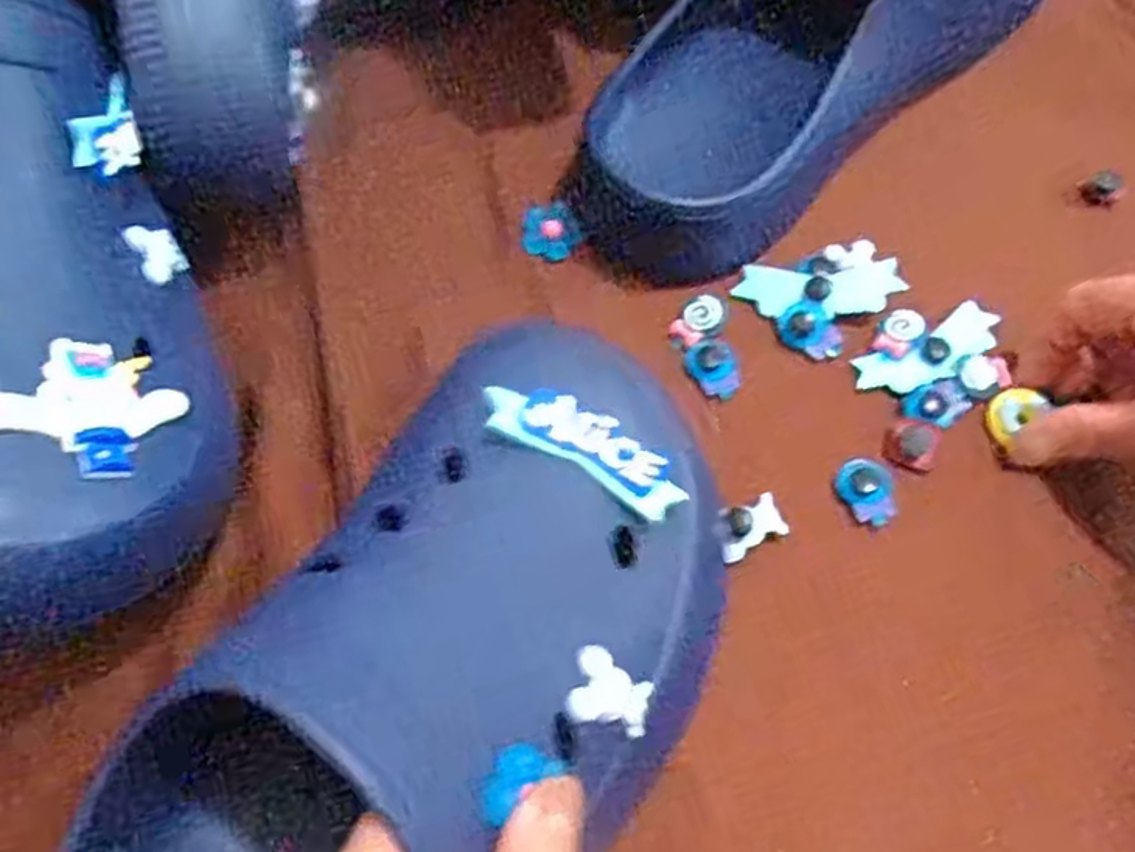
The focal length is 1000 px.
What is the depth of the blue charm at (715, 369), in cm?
38.7
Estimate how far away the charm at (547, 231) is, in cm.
42.1
